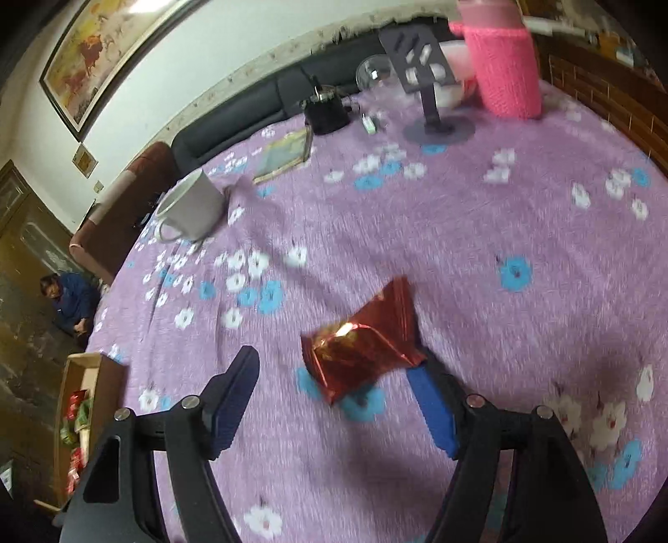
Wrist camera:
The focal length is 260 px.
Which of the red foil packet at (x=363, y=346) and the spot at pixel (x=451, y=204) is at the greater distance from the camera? The spot at pixel (x=451, y=204) is the more distant one.
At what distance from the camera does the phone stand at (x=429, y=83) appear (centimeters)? Close to 18.3 centimeters.
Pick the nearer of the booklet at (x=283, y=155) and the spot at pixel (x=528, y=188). It's the spot at pixel (x=528, y=188).
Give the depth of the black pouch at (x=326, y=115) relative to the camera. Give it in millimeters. The camera is 298 millimeters from the black pouch at (x=326, y=115).
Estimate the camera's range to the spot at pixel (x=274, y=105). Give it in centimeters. I'd estimate 104.6 centimeters.
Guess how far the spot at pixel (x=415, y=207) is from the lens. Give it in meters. About 0.174 meters from the camera.
